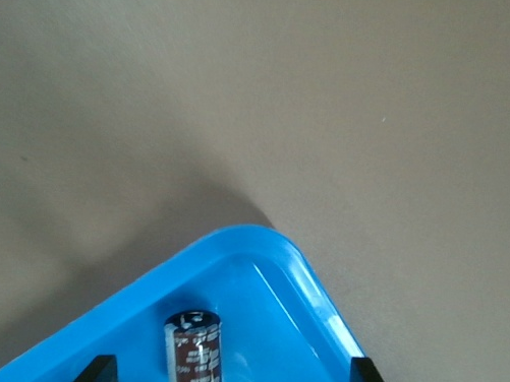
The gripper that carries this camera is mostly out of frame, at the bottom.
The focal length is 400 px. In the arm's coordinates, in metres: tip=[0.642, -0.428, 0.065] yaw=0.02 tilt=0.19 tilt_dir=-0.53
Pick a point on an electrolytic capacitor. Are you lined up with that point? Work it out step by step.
Electrolytic capacitor: pixel (190, 330)
Spot straight below the gripper: (223, 324)
Gap right in the picture ≈ -0.018 m
Gap up in the picture ≈ 0.003 m
Picture right, in the arm's axes = (cos(yaw), sin(yaw)) = (cos(0.02), sin(0.02)) = (1.000, 0.020)
Picture up, in the arm's axes = (-sin(yaw), cos(yaw)) = (-0.020, 1.000)
Move = gap right × picture right + gap up × picture up = -0.018 × (1.000, 0.020) + 0.003 × (-0.020, 1.000) = (-0.018, 0.003) m
Goal = tip + move = (0.642, -0.428) + (-0.018, 0.003) = (0.624, -0.425) m
Length of the move = √((-0.018)² + 0.003²) = 0.018 m
Lined up (within 0.02 m)? 0.018 < 0.02, so yes
